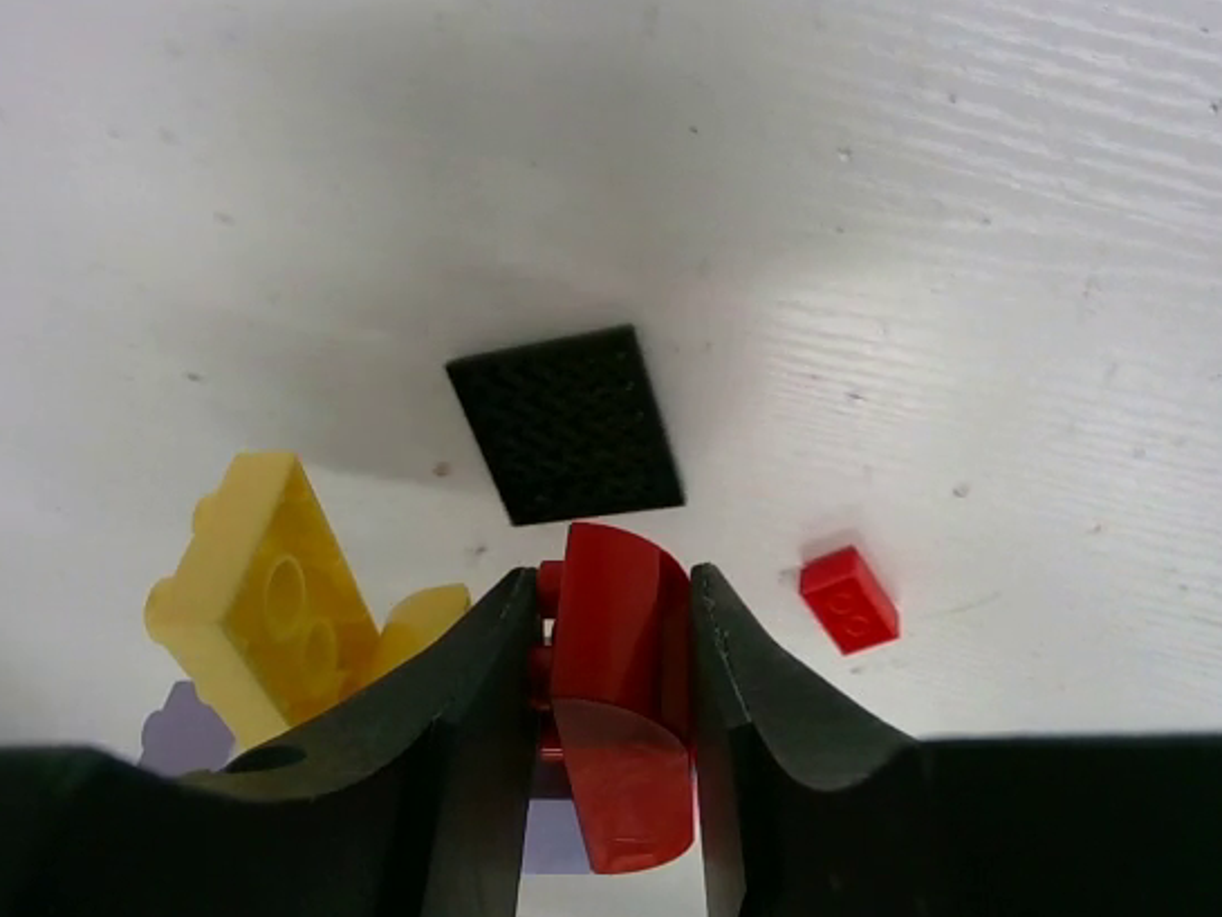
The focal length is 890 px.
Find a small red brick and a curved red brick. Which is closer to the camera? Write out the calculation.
Small red brick: pixel (850, 599), depth ≈ 22.0 cm
Curved red brick: pixel (622, 689), depth ≈ 12.5 cm
Compare the depths: 12.5 < 22.0
Closer to the camera: curved red brick
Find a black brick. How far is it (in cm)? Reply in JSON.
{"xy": [566, 422], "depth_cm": 21.3}
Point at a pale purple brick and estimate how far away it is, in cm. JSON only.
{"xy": [184, 720], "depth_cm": 17.2}
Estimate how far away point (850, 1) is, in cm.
15.6
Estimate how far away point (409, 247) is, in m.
0.199
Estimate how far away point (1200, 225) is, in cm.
16.5
